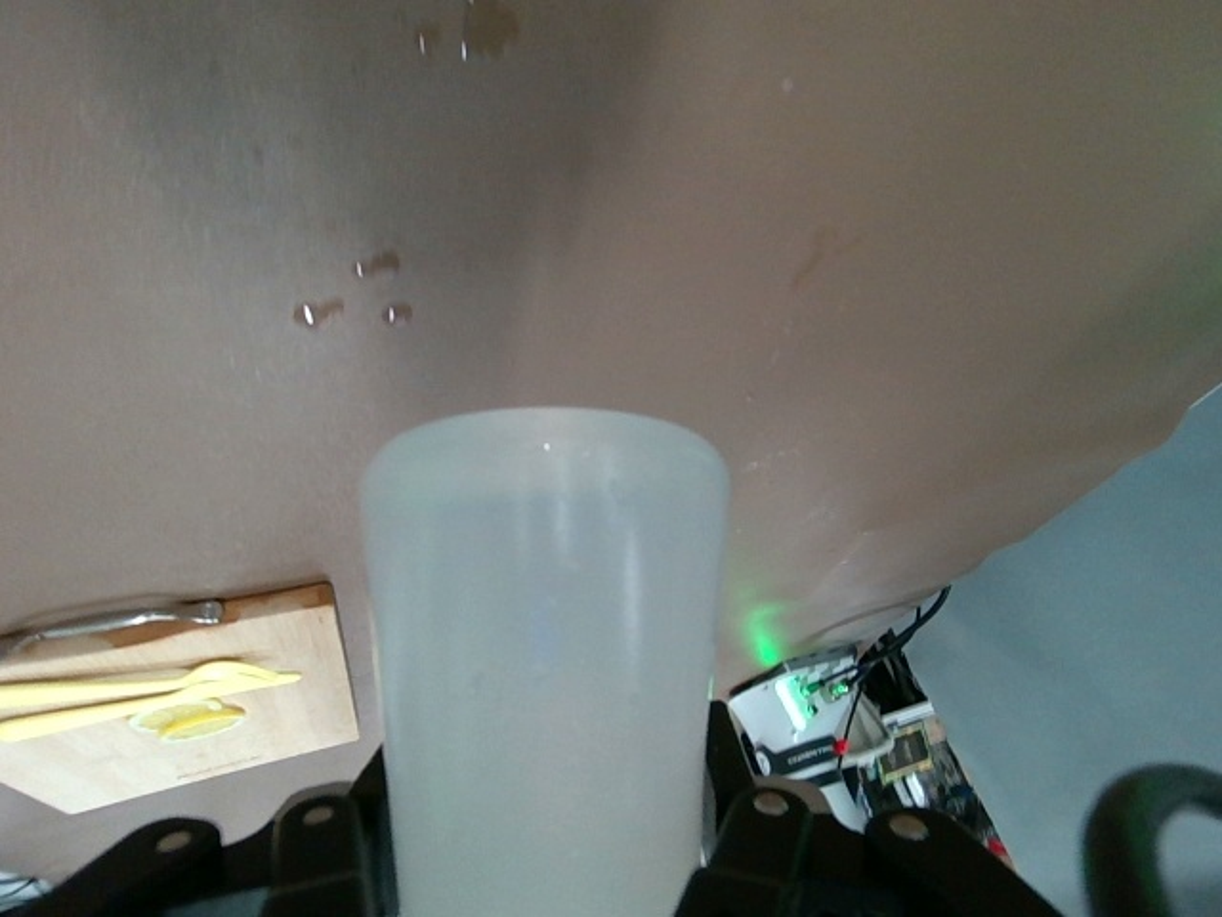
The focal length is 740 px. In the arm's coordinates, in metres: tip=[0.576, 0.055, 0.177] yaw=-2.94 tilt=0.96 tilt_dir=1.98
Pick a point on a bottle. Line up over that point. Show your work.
Bottle: pixel (545, 633)
Spot straight below the gripper: (427, 189)
Error right in the picture ≈ 0.000 m
Error up in the picture ≈ 0.062 m, after correcting for the viewing angle (in raw pixels, the point is below the landing spot)
Picture right, in the arm's axes = (cos(yaw), sin(yaw)) = (cos(-2.94), sin(-2.94)) = (-0.980, -0.200)
Picture up, in the arm's axes = (-sin(yaw), cos(yaw)) = (0.200, -0.980)
Move = error right · picture right + error up · picture up = 0.000 · (-0.980, -0.200) + 0.062 · (0.200, -0.980) = (0.012, -0.061) m
New position = tip + move = (0.576, 0.055) + (0.012, -0.061) = (0.588, -0.006) m
Distance to move = √(0.012² + (-0.061)²) = 0.062 m
Lined up to begin with (within 0.02 m)? 0.062 ≥ 0.02, so no
